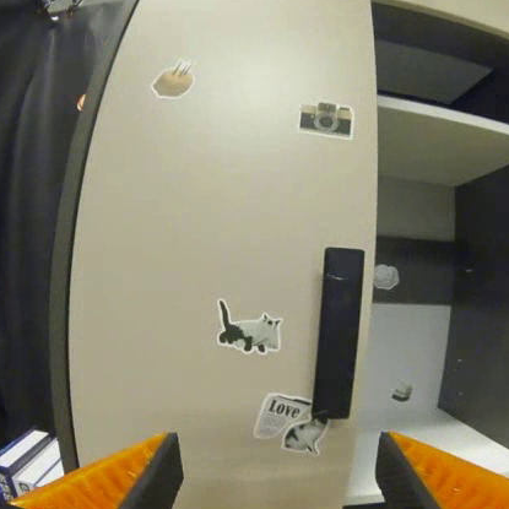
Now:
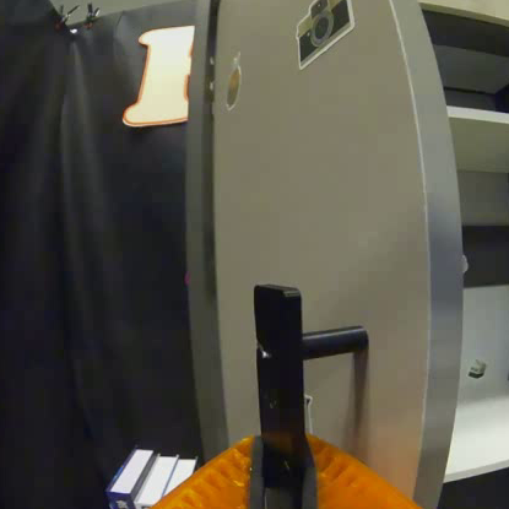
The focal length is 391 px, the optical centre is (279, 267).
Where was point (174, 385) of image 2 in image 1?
hidden
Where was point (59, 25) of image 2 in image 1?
[40, 11]
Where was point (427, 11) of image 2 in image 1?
[375, 4]
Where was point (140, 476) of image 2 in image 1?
[26, 454]
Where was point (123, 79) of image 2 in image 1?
[87, 68]
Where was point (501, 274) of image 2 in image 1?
[436, 293]
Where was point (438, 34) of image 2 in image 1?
[383, 30]
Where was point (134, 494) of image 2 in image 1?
[14, 470]
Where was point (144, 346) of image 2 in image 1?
hidden
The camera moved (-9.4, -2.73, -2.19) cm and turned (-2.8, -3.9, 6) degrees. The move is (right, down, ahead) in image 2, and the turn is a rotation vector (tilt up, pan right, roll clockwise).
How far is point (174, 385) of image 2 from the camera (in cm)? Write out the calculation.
Match in image 1: hidden, so can't triangulate
Depth ≈ 79.4 cm
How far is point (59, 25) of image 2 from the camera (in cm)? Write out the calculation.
Match in image 1: (40, 11)
Lens distortion: too large to triangulate
Depth ≈ 66.8 cm
